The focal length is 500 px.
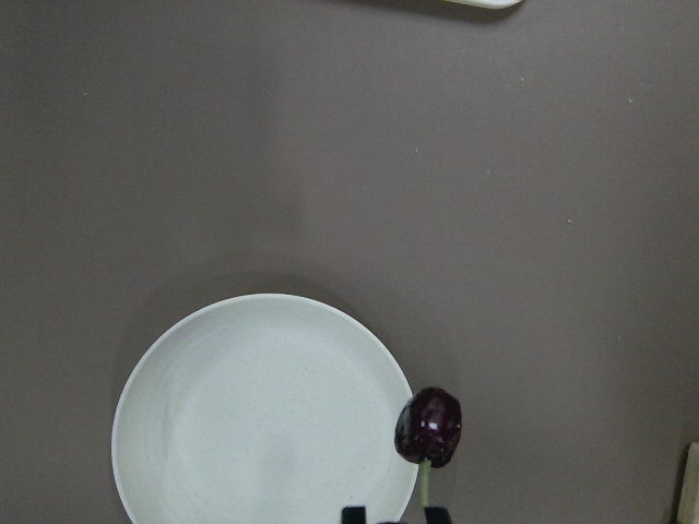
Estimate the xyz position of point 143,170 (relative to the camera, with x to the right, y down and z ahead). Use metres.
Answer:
(-0.140, -0.061, 0.342)

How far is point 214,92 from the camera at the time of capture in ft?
1.124

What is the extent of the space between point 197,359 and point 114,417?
0.073m

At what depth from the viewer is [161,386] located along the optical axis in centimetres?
33.6

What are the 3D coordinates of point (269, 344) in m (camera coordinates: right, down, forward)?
(-0.056, 0.058, 0.347)

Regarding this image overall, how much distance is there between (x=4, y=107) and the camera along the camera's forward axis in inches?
13.23

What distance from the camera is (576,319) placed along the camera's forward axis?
0.362m

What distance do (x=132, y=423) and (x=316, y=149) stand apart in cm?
21.8

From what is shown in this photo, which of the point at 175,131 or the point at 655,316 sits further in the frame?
the point at 655,316

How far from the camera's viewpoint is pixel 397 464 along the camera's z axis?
0.345 meters

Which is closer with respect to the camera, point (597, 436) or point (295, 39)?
point (295, 39)

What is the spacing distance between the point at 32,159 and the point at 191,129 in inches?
4.26

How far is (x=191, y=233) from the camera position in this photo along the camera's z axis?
1.134 ft

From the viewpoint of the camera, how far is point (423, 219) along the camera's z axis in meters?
0.354

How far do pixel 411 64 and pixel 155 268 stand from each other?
0.224m

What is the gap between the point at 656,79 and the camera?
357mm

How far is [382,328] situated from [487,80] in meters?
0.188

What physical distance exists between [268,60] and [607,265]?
279 millimetres

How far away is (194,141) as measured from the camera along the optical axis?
34.3 centimetres

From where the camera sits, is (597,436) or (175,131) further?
(597,436)

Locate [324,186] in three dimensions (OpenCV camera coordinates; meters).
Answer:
(-0.018, -0.051, 0.349)
